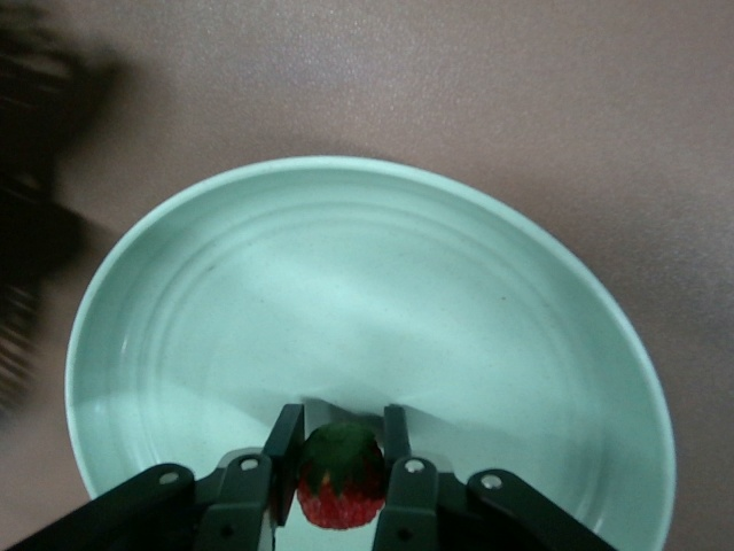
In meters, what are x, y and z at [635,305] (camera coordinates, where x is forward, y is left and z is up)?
(0.137, -0.083, -0.008)

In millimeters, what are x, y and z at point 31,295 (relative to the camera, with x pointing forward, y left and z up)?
(183, 141, -6)

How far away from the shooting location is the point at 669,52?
0.119 meters

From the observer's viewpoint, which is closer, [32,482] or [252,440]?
[252,440]

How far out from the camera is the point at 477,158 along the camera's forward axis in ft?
0.443

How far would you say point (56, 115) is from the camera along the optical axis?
0.518 ft

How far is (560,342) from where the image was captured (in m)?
0.135

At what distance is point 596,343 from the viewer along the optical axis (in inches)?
4.93

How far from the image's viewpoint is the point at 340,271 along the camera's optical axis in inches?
5.86

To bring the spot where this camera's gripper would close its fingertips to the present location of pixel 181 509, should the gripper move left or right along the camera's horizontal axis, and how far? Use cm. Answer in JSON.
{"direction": "left", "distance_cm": 3.5}

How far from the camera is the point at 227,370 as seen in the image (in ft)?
0.550

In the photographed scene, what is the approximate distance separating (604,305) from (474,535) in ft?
0.215

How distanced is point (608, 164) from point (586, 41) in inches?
1.35

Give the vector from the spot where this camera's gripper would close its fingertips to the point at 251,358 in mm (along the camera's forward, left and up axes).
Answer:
(0, 34, 33)

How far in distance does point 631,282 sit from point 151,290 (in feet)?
0.512

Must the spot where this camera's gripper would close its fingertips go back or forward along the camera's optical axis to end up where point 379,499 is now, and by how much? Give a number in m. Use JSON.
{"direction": "back", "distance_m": 0.029}

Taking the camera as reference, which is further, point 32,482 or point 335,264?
point 32,482

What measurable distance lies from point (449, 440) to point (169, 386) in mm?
107

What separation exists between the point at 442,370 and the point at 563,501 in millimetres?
60

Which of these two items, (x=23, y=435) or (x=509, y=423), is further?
(x=23, y=435)

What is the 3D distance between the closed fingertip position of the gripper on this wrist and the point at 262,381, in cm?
3.9

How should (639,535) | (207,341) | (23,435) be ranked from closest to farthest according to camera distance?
(639,535), (207,341), (23,435)

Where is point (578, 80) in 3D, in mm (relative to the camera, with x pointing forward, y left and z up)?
(124, -59, 56)

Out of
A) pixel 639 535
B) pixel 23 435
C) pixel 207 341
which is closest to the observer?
pixel 639 535

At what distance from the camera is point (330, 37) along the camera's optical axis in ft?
0.439

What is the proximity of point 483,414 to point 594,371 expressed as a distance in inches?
1.56

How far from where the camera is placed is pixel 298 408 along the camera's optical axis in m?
0.157
